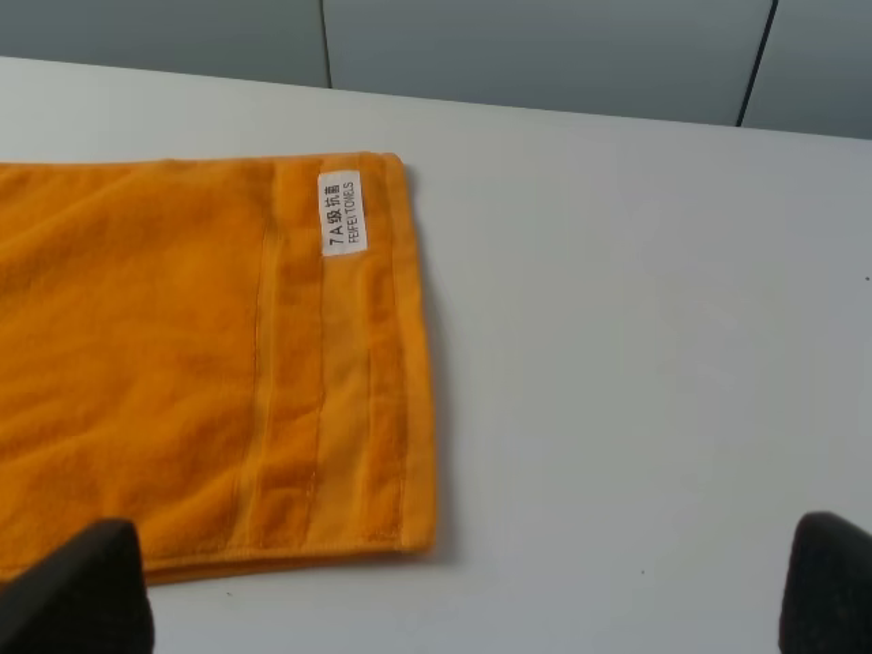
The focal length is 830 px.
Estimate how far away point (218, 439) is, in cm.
41.5
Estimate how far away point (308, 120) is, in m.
0.587
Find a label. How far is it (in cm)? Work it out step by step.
Position in the image: (341, 211)
Opposite edges: (321, 214), (363, 211)
Size in the image = √((363 − 321)² + (214 − 211)²) = 42 px
True size ≈ 2.6 cm
Depth = focal length × true size ÷ size in the image = 830 × 2.6 ÷ 42 = 51.4 cm
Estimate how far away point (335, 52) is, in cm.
70.4
